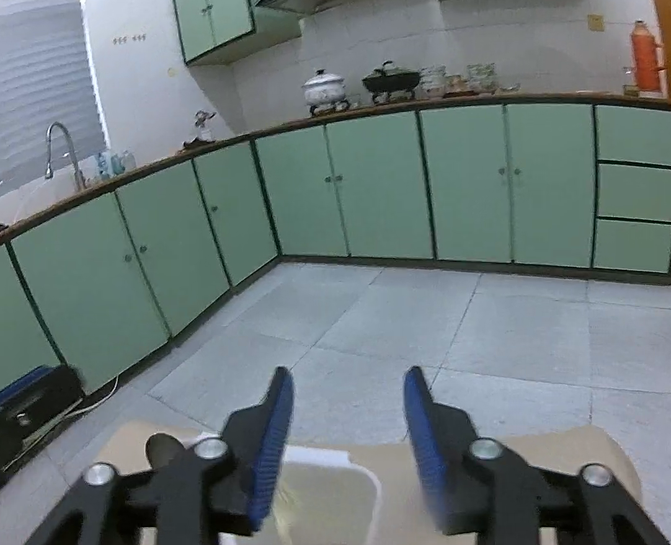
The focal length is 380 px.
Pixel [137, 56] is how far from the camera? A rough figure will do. 6 feet
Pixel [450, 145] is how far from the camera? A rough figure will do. 5 feet
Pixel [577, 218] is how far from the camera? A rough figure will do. 4 feet
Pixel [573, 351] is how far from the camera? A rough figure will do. 3 feet
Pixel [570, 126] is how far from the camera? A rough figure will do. 4 feet
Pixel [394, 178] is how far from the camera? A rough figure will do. 5 feet
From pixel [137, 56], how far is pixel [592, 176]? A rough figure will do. 8 feet
